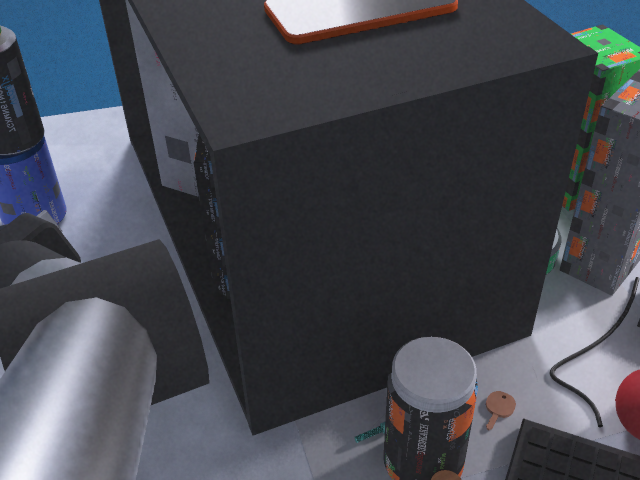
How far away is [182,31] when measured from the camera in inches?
24.50

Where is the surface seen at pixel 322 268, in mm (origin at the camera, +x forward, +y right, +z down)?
(612, 2, 22)

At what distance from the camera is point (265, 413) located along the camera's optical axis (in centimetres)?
70.1

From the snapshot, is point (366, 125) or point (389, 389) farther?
point (389, 389)

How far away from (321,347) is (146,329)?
0.829 feet

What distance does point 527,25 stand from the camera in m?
0.62

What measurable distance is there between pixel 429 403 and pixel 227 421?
0.733 feet

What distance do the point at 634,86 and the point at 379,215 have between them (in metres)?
0.31

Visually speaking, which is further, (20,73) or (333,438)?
(20,73)

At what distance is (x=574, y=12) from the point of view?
2.76 meters

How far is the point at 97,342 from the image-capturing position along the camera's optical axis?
38.4 centimetres

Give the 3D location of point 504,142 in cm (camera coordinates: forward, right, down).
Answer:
(60.3, 13.9, -7.4)

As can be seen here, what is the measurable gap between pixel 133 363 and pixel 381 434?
37.1 cm

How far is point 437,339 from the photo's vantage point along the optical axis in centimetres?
62.4

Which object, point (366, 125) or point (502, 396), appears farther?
point (502, 396)

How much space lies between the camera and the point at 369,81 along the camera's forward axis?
0.56 m

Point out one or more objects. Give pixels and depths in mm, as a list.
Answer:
- can (30, 185): 875 mm
- key (499, 406): 728 mm

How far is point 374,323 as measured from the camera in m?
0.68
